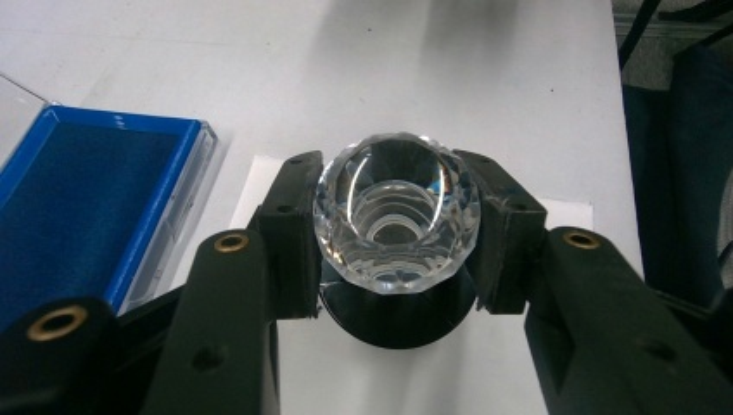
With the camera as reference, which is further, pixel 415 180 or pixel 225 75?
pixel 225 75

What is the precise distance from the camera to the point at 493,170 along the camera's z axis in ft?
0.332

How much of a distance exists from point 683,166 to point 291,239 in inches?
9.23

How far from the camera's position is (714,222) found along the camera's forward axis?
185mm

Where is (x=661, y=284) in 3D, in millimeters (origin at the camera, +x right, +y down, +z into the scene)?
(150, 39, 188)

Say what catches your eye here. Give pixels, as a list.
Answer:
- faceted glass knob (395, 222)

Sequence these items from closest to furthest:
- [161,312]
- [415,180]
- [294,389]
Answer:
[161,312], [415,180], [294,389]

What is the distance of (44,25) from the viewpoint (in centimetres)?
23.9

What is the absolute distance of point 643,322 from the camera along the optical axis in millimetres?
57

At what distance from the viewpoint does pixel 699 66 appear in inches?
9.19

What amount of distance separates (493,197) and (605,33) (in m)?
0.172

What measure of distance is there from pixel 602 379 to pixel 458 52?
180 millimetres

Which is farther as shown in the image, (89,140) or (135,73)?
(135,73)

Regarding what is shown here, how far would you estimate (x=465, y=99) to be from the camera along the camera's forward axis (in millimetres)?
185

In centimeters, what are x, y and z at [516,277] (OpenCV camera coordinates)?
(3.5, 1.6, 8.7)

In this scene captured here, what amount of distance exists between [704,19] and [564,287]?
140.2 centimetres

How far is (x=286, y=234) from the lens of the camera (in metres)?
0.082

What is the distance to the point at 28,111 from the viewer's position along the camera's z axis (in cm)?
20.7
